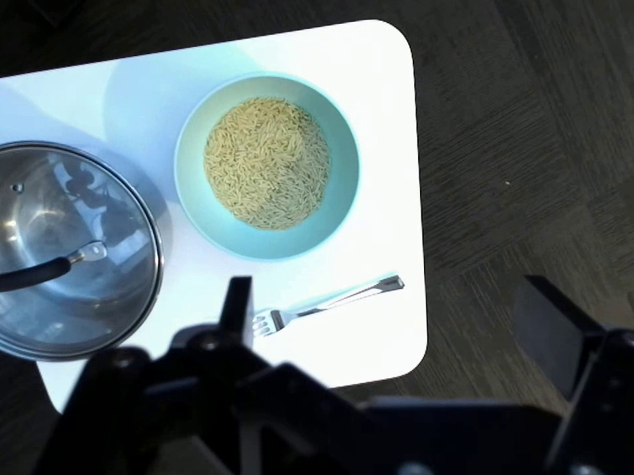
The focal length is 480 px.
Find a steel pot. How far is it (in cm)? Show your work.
Position in the image: (45, 317)
Endpoints: (39, 143), (47, 361)
Span in pixels = sqrt((47 - 39)^2 + (361 - 143)^2) = 218 px
Actual span ≈ 16.6 cm
Depth = focal length * actual span / span in pixels = 480 * 16.6 / 218 = 36.6 cm
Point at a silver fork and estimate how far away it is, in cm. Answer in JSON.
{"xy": [343, 301], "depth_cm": 48.9}
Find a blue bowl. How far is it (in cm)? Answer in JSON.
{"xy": [269, 245], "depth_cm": 41.8}
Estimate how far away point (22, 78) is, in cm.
43.1
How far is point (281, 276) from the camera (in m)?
0.48
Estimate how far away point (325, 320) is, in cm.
49.6
